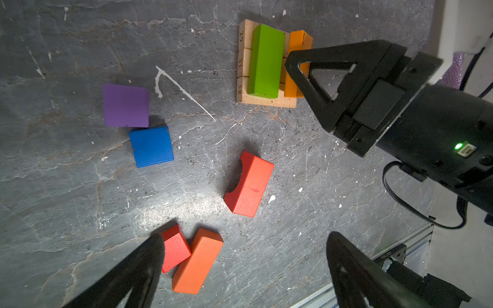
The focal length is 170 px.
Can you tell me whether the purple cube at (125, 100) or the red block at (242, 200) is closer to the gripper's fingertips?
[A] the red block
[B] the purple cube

[A]

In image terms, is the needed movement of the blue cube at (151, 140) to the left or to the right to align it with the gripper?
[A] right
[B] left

[A]

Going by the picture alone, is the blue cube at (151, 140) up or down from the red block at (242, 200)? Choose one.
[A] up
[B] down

[A]

